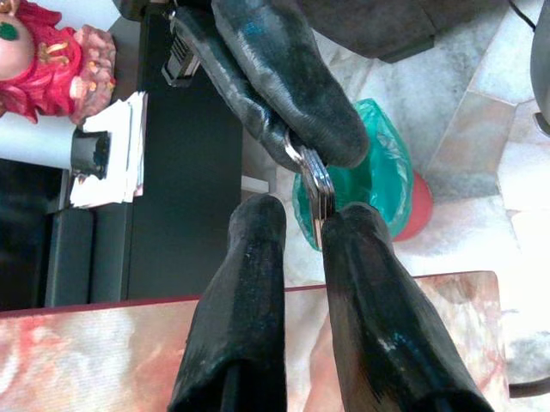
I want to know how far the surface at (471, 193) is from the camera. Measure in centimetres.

Roughly 81.5 centimetres.

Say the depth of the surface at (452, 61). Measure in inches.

Roughly 34.2 inches.

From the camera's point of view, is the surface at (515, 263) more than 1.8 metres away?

No.

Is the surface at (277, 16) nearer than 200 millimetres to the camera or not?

Yes.

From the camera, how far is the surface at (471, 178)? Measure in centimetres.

Roughly 81.8 centimetres.

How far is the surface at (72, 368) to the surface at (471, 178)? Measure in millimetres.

Roughly 876 millimetres.

